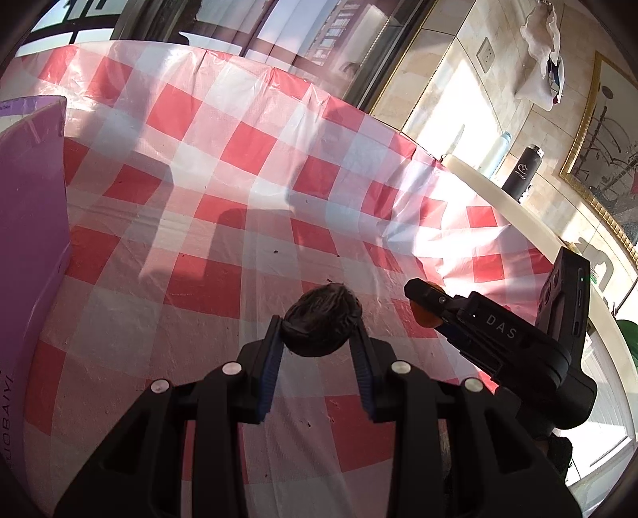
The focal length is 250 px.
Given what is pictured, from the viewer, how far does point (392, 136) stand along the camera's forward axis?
0.32 m

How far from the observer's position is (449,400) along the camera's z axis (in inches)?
2.48

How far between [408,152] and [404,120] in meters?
0.17

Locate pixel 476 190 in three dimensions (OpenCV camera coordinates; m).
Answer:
(0.404, -0.182, 0.512)

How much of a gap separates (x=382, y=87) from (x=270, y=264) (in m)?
0.51

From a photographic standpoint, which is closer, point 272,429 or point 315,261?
point 272,429

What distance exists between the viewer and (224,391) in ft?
0.21

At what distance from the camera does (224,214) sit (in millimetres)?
250

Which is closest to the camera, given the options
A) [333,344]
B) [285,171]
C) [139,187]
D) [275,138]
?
[333,344]

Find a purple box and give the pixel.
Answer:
(30, 239)

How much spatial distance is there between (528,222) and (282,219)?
548 millimetres

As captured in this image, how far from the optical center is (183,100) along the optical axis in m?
0.21

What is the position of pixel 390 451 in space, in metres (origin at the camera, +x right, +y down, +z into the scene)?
(0.049, 0.129, 0.126)

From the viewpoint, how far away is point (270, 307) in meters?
0.18

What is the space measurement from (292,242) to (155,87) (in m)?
0.25

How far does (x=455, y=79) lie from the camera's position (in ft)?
1.29

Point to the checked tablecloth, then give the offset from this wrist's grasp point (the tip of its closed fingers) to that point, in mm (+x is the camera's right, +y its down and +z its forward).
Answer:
[247, 152], offset (-87, -172, 146)

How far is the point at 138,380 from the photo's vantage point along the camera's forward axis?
0.10m

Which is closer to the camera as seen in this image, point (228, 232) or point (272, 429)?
point (272, 429)
